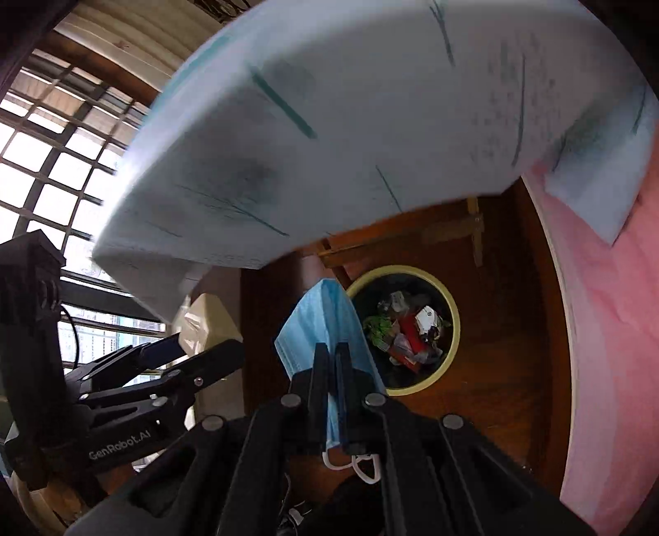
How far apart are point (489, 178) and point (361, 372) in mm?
197

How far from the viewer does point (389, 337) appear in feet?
1.839

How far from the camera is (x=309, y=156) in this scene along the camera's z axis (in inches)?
5.81

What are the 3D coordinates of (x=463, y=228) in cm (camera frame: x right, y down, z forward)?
(29.7, -12.5, 50.0)

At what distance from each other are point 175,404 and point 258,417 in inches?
1.80

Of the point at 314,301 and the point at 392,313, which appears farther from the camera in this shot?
the point at 392,313

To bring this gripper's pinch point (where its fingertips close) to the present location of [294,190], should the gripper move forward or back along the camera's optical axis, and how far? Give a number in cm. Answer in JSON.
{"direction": "forward", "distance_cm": 5.1}

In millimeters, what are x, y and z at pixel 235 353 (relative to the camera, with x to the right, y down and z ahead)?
(-56, 41, 138)

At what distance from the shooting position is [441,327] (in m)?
0.469

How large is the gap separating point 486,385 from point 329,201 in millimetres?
618

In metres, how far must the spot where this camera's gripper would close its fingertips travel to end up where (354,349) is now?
0.014

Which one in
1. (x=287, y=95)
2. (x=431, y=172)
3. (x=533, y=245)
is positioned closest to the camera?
(x=287, y=95)

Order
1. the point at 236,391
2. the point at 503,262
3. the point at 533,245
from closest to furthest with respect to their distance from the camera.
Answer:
the point at 533,245, the point at 503,262, the point at 236,391

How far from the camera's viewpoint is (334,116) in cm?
11.7

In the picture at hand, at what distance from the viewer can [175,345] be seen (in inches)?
6.43

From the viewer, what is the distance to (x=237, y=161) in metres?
0.143

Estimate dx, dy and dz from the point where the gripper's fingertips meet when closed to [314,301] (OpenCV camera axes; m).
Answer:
(-0.009, -0.027, 0.002)

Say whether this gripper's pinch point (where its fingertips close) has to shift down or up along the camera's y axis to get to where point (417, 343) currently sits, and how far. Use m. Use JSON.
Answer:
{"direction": "down", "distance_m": 0.094}

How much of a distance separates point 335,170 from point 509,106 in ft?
0.421

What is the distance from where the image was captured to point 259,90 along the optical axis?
0.096m

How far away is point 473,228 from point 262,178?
1.632 ft

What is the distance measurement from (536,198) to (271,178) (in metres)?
0.431

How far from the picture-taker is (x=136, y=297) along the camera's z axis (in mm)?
324

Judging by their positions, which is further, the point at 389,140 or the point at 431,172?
the point at 431,172

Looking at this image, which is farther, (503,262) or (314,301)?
(503,262)

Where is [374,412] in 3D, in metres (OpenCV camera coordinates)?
(0.014, 0.041, 0.073)

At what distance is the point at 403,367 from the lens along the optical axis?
567mm
